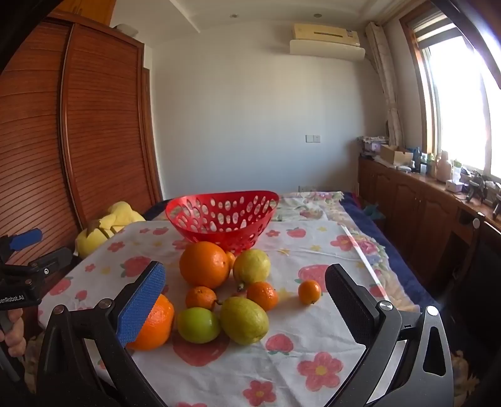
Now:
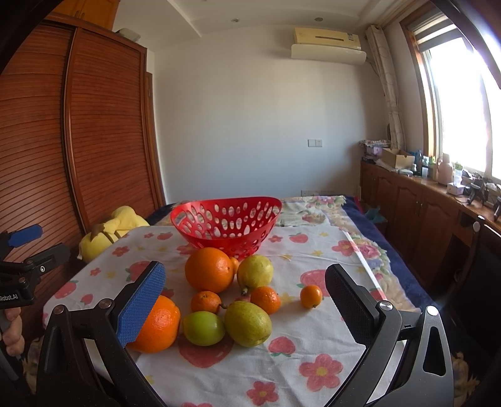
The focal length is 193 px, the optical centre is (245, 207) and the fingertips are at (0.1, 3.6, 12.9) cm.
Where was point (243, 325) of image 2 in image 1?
[239, 322]
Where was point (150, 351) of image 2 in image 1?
[144, 349]
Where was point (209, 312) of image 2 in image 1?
[204, 308]
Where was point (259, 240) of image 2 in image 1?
[256, 234]
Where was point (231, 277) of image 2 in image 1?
[227, 272]
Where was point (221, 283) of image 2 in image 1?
[216, 278]
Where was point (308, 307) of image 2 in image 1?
[307, 303]
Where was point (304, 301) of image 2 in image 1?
[302, 297]
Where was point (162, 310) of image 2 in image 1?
[155, 306]
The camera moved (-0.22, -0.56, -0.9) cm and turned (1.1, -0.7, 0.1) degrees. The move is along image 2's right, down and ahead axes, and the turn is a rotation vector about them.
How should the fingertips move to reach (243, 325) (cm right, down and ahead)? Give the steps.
Match in image 1: (239, 322)
Lens distortion: too large to triangulate
Estimated depth ≈ 19.5 cm
Right of the camera ≈ -0.2 cm
Down from the camera ≈ 13.8 cm
Offset = (right, down, depth) - fingertips = (-0.2, 13.8, 19.5) - (0.1, 3.6, 12.9) = (-0.3, 10.2, 6.6) cm
If I closed now, would that point be between the fingertips? no
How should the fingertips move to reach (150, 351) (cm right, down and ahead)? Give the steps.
Match in image 1: (144, 349)
Lens distortion: too large to triangulate
Estimated depth ≈ 16.6 cm
Right of the camera ≈ -11.7 cm
Down from the camera ≈ 17.7 cm
Offset = (right, down, depth) - fingertips = (-11.7, 17.7, 16.6) - (0.1, 3.6, 12.9) = (-11.8, 14.1, 3.7) cm
If I closed now, would that point be between the fingertips? no
